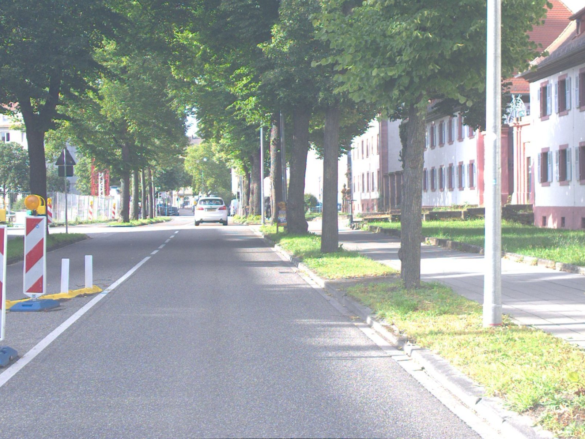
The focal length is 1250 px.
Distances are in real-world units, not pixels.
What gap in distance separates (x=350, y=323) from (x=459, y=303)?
144 centimetres

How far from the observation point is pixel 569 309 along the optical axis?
14811 mm

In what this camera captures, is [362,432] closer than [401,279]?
Yes

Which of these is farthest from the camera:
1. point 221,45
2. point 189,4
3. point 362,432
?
point 221,45

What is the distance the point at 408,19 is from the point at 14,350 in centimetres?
794

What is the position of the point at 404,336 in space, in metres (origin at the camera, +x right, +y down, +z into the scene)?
(1.18, 1.23, 13.24)

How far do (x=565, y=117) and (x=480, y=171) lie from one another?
18.3 m

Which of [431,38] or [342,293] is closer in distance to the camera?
[431,38]

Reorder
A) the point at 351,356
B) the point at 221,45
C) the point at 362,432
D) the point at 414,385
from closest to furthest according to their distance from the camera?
the point at 362,432, the point at 414,385, the point at 351,356, the point at 221,45

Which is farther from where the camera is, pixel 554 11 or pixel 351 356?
pixel 554 11

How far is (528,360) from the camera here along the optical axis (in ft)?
35.3

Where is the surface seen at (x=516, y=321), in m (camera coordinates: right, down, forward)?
(2.45, 1.11, 13.74)

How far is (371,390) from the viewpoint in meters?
9.94

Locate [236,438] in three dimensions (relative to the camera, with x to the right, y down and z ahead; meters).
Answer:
(-0.36, 1.38, 7.96)

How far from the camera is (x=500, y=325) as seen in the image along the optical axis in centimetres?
1318

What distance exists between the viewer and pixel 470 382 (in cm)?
990

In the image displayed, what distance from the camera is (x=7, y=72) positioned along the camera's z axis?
27.7 meters

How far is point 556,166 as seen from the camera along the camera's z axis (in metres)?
57.4

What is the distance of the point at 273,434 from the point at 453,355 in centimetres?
362

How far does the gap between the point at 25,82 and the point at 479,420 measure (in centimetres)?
2077

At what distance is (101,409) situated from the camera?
9010 mm

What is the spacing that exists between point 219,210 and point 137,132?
45.8ft

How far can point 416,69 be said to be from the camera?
664 inches
